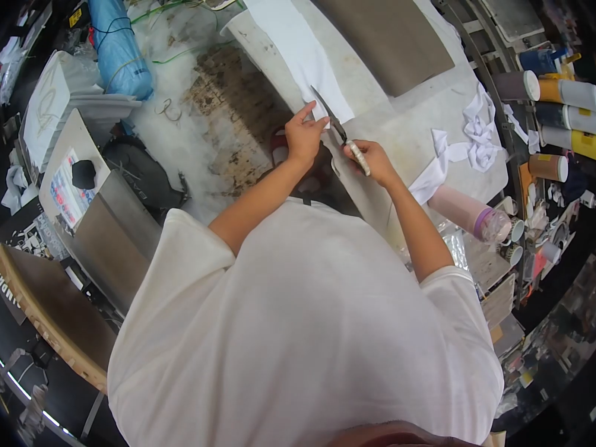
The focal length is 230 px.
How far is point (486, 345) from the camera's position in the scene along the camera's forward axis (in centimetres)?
18.5

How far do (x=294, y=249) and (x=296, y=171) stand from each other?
0.585 ft

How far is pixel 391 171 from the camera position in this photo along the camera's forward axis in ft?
1.45

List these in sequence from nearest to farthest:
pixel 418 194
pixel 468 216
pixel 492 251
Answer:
1. pixel 468 216
2. pixel 418 194
3. pixel 492 251

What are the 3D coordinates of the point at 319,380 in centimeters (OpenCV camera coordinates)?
(1.7, 12.6, 15.2)

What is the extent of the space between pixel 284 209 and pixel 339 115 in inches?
9.55

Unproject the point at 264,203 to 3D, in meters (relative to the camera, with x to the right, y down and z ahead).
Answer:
(-0.055, -0.034, 0.383)

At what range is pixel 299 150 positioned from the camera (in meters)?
0.42

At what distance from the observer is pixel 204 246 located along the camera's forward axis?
27.7cm

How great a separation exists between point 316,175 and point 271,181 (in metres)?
0.88

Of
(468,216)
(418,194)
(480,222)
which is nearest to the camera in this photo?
(480,222)

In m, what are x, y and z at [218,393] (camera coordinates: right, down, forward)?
(-0.060, 0.127, 0.130)

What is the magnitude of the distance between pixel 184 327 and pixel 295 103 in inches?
19.20

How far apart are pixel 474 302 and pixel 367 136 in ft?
1.41

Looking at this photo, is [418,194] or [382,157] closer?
[382,157]

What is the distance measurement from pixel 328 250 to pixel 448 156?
0.47 m

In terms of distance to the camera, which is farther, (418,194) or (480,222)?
(418,194)

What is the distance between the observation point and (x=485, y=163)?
20.47 inches

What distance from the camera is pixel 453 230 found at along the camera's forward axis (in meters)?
0.62

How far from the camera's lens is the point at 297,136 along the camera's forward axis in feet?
1.39

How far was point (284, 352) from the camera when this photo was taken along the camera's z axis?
171 millimetres

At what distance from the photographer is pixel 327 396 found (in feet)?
0.46
